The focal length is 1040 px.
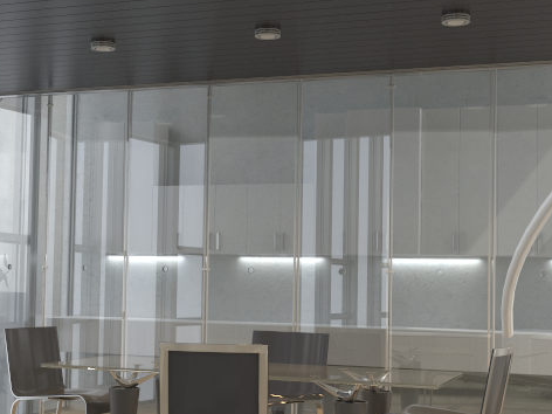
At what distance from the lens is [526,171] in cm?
689

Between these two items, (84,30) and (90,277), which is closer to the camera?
(84,30)

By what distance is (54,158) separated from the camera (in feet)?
26.0

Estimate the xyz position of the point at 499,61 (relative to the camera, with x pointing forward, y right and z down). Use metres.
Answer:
(6.86, 1.44, -0.94)

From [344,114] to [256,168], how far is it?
0.74 meters

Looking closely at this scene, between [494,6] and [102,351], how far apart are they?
3903 millimetres

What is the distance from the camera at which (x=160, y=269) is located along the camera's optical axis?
7.62m

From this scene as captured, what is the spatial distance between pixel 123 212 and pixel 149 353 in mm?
1082

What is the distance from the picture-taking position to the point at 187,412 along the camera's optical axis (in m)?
5.13

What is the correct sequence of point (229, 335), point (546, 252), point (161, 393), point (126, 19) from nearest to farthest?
point (161, 393) → point (126, 19) → point (546, 252) → point (229, 335)

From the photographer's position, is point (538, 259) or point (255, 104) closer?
point (538, 259)

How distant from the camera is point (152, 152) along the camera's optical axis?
7.72 meters

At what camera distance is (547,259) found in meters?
6.80

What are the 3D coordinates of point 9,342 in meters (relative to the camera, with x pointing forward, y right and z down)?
(6.18, -1.62, 0.82)

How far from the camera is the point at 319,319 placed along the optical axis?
23.7 feet

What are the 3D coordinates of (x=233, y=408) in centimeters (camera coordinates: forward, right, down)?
(511, -21, 100)

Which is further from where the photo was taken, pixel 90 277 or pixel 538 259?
pixel 90 277

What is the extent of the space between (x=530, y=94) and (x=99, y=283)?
3365 millimetres

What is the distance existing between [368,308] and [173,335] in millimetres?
1463

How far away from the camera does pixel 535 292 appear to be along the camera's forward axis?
22.3 feet

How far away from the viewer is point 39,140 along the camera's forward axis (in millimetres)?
7992

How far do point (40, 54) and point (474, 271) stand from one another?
3.19 m

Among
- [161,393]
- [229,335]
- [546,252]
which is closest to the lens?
[161,393]
